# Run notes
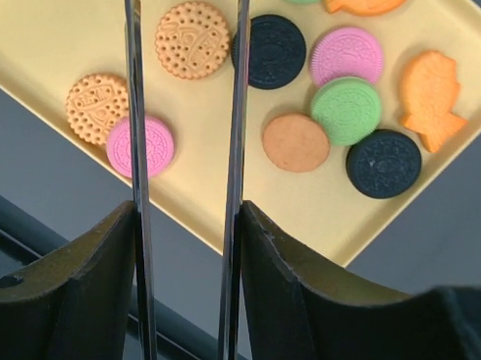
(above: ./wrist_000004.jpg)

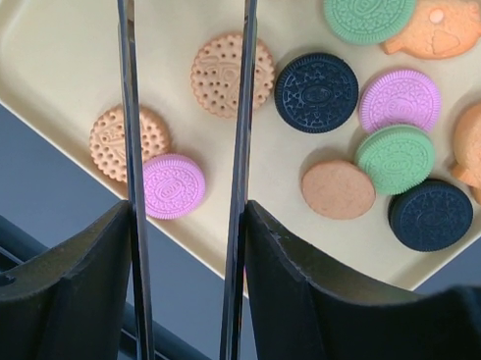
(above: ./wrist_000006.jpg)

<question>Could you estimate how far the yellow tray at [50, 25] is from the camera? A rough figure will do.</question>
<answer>Measured from the camera, the yellow tray at [50, 25] is 0.23 meters away.</answer>
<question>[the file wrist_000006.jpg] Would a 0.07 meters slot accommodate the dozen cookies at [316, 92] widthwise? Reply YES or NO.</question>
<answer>YES</answer>
